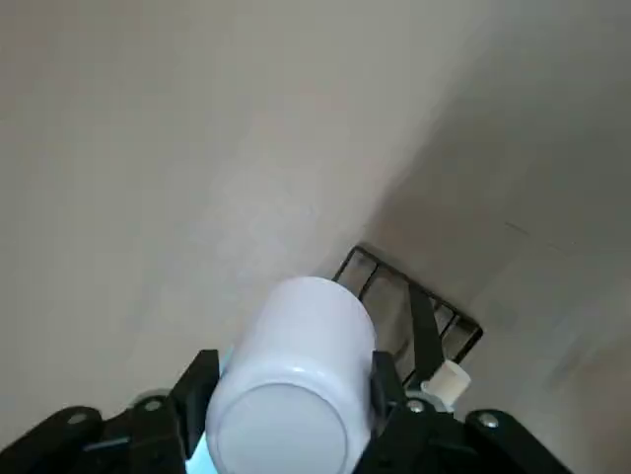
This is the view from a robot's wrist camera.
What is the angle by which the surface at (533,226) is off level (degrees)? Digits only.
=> 0
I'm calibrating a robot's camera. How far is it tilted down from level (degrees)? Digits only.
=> 77
